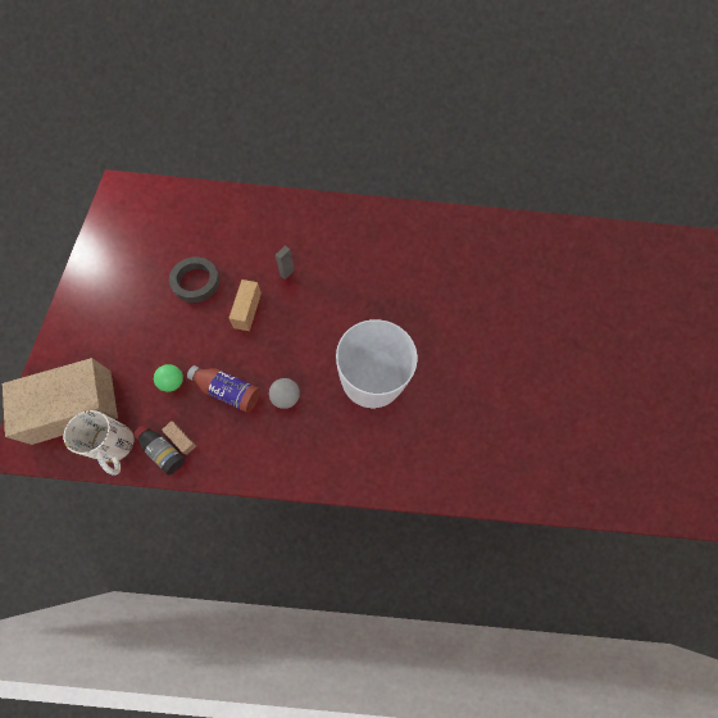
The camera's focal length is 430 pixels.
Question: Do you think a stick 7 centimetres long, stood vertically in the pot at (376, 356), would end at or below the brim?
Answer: Yes.

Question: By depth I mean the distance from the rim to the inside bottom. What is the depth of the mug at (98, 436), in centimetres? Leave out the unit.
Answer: 10

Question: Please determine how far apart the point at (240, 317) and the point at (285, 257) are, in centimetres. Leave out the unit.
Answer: 17

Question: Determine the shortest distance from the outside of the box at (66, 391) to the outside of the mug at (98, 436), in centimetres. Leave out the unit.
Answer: 1

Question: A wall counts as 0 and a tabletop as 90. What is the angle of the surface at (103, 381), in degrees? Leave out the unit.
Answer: 0

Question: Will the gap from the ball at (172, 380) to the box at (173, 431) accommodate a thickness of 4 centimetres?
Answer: Yes.

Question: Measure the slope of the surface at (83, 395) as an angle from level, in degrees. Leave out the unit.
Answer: 0

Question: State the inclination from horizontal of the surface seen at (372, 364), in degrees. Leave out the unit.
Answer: 0

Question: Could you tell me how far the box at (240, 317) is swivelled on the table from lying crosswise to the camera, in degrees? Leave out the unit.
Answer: 80

